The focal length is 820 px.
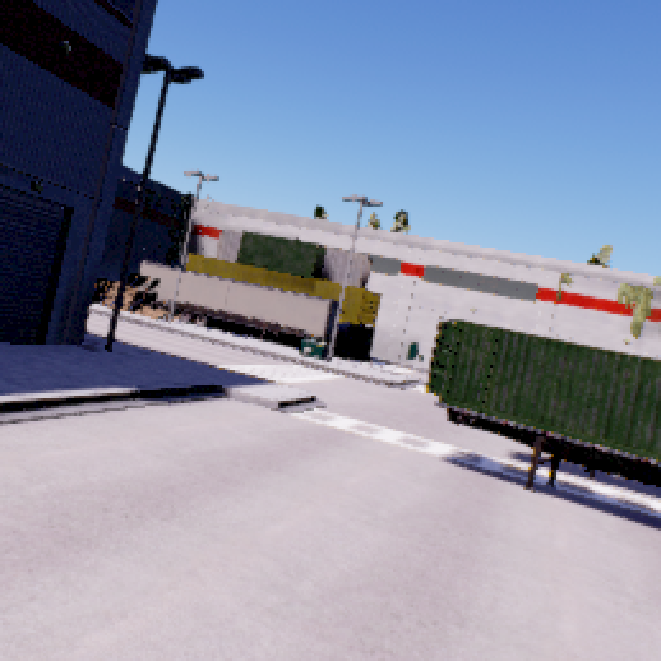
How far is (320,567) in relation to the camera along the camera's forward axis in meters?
10.6

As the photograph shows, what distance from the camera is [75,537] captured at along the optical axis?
9.15 meters

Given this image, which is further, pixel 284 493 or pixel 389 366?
pixel 389 366

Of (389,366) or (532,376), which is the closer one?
(532,376)

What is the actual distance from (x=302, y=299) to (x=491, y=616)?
48900 mm

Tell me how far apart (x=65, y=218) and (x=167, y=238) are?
50242 millimetres

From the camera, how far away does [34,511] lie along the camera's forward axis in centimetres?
961

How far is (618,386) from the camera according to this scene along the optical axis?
20074 millimetres

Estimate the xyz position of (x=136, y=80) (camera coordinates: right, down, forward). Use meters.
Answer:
(-6.57, -8.44, 26.11)

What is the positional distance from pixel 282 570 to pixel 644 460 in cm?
1193

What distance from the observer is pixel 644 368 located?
782 inches

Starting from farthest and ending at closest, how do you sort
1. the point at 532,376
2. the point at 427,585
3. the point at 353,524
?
the point at 532,376, the point at 353,524, the point at 427,585

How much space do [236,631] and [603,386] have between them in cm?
1417

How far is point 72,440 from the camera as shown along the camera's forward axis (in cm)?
1382

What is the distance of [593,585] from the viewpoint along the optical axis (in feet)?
44.1

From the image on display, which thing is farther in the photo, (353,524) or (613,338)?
(613,338)

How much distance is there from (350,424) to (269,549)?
47.4ft

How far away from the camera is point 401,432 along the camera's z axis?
86.2ft

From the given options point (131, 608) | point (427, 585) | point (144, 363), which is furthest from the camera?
point (144, 363)

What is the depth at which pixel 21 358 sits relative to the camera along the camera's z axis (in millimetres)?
20129

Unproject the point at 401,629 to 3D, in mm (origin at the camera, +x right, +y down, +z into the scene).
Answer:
(644, 3118, 9280)

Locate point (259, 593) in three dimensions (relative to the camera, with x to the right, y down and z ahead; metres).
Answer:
(-0.85, 2.80, 9.09)

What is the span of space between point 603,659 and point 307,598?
11.1ft
